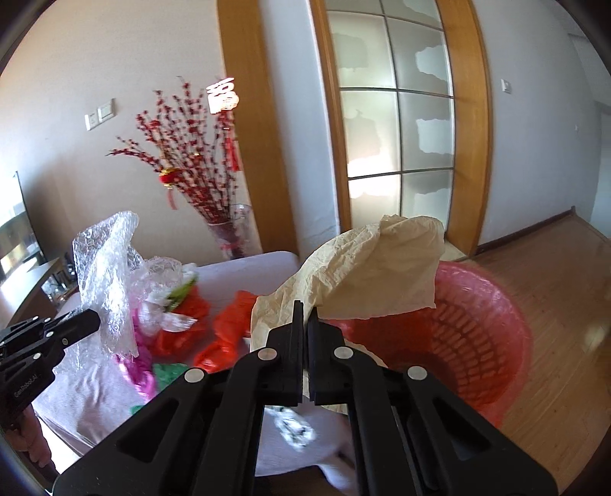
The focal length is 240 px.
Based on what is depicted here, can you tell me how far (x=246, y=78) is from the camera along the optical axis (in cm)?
68.8

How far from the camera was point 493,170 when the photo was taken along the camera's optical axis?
3.582 feet

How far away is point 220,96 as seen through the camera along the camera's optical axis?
0.338 metres

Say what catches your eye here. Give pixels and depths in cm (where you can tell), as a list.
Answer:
- red bag [230,327]: 28.1 cm
- wooden floor [565,298]

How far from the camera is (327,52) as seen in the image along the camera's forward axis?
0.680 m

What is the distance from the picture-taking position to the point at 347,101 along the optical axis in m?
1.064

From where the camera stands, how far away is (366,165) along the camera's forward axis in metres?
1.268

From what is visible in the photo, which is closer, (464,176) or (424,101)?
(424,101)

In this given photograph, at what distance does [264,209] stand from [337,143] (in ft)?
1.333

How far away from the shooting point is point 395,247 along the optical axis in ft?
0.438

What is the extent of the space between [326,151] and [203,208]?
565mm

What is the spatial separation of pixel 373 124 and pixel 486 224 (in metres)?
1.049

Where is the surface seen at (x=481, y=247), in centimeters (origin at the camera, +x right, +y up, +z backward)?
(130.6, 0.2, -139.4)

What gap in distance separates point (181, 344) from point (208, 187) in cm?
41.1

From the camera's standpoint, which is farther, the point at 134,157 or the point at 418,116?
the point at 418,116

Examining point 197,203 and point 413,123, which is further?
point 413,123

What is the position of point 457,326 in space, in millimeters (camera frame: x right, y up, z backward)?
(293, -152, -368)

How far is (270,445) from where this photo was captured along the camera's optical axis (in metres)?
0.173
